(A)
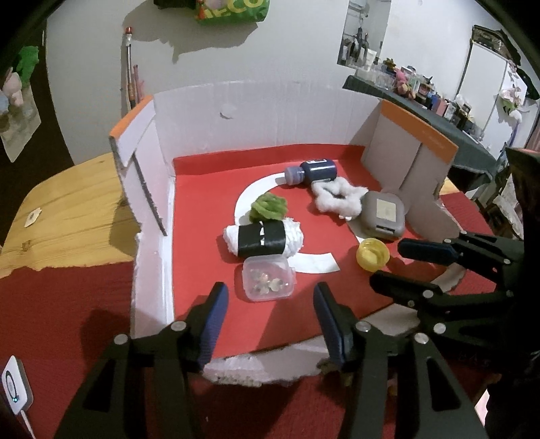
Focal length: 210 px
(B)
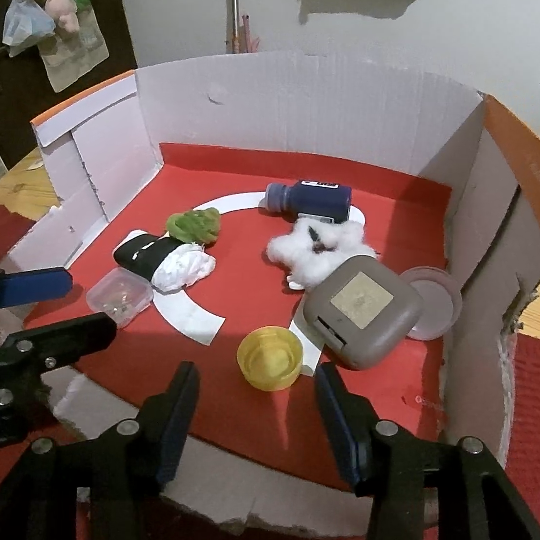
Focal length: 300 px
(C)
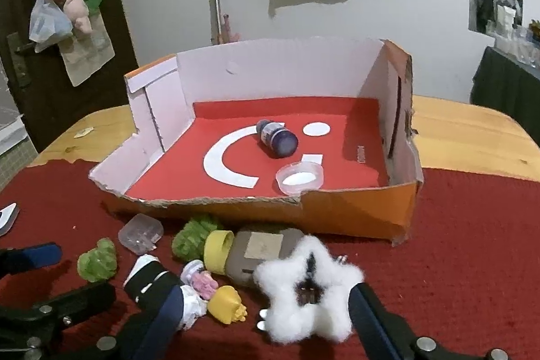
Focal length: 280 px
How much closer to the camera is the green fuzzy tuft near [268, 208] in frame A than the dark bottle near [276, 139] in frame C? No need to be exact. 0.10 meters.
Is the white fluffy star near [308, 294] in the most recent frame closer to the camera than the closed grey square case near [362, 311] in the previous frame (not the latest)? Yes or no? No.
